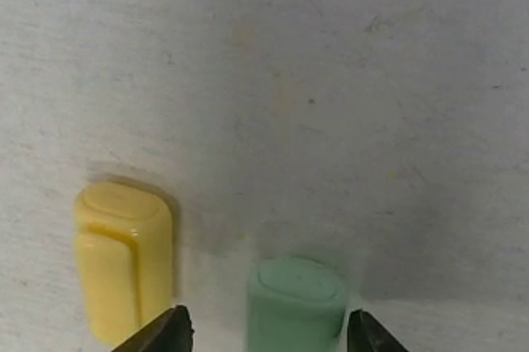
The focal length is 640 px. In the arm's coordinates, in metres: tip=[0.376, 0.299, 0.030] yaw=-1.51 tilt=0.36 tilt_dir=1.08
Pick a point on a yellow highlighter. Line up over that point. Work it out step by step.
Yellow highlighter: pixel (125, 229)
Going straight down, the gripper lands at: (267, 326)
Gap right in the image ≈ -0.035 m
Gap up in the image ≈ 0.019 m
Image right, in the arm's axes = (cos(yaw), sin(yaw)) = (cos(-1.51), sin(-1.51)) = (0.061, -0.998)
Image up, in the arm's axes = (-sin(yaw), cos(yaw)) = (0.998, 0.061)
Move = gap right * image right + gap up * image up = -0.035 * (0.061, -0.998) + 0.019 * (0.998, 0.061) = (0.017, 0.036) m
Target = tip + move = (0.376, 0.299) + (0.017, 0.036) = (0.393, 0.335) m
Distance to move = sqrt(0.017^2 + 0.036^2) = 0.040 m
Lined up to begin with (within 0.02 m)? 0.040 >= 0.02, so no
